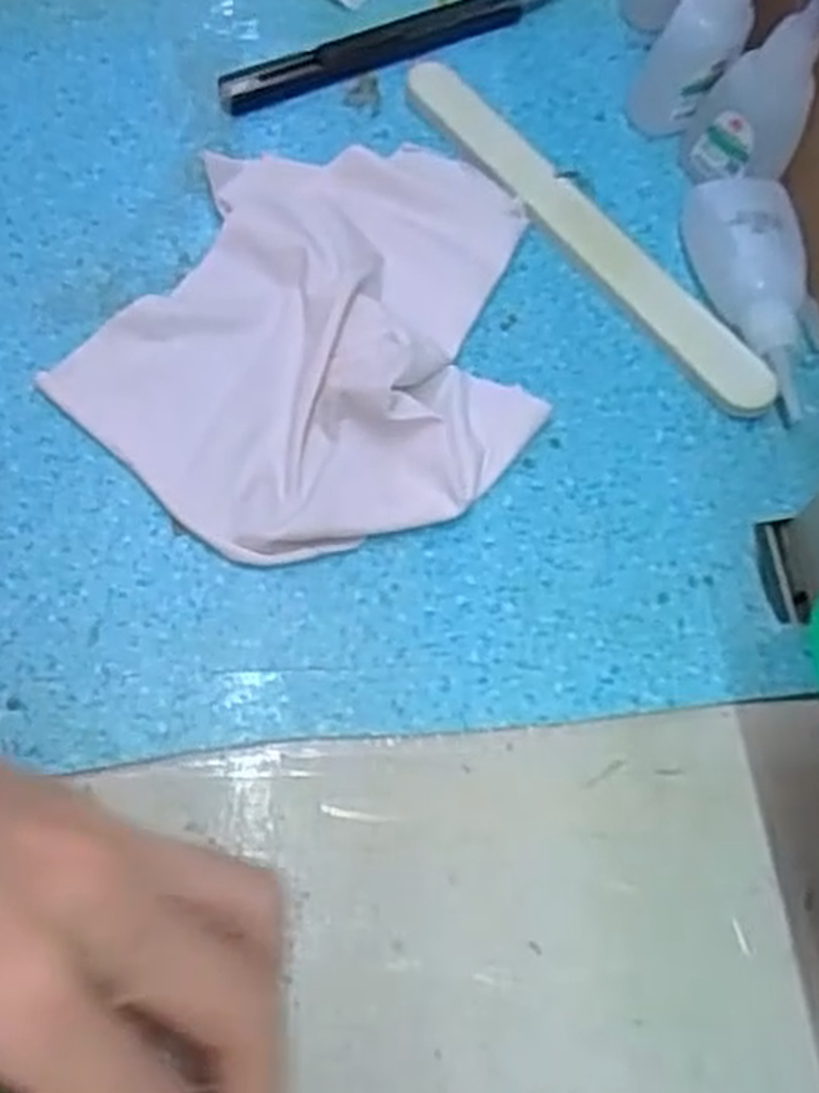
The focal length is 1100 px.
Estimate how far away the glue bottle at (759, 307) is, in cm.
35.8
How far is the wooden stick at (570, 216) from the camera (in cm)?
37.6
